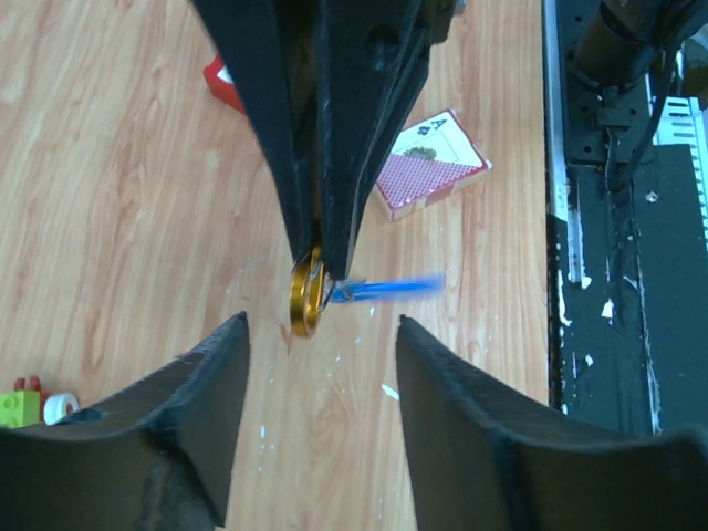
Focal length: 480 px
> Of the surface at (38, 39) and the surface at (235, 505), which has the smaller depth? Answer in a sentence.
Of the two, the surface at (38, 39) and the surface at (235, 505), the one nearest the camera is the surface at (235, 505).
> Guess how far the surface at (84, 263) is from the lens. Answer in a sentence.
The camera sees the surface at (84, 263) at a depth of 40.0 cm.
> Estimate how far from the lens the surface at (571, 30) is. Answer in a sentence.
Along the camera's viewing axis, the surface at (571, 30) is 45.9 cm out.
> Estimate how far from the lens the surface at (137, 367) is. Answer in a sentence.
The z-distance from the camera to the surface at (137, 367) is 37.3 cm.
> Which has the larger distance to the camera, the surface at (206, 389) or the surface at (50, 481)? Answer in a sentence.
Comparing the surface at (206, 389) with the surface at (50, 481), the object at greater depth is the surface at (206, 389).
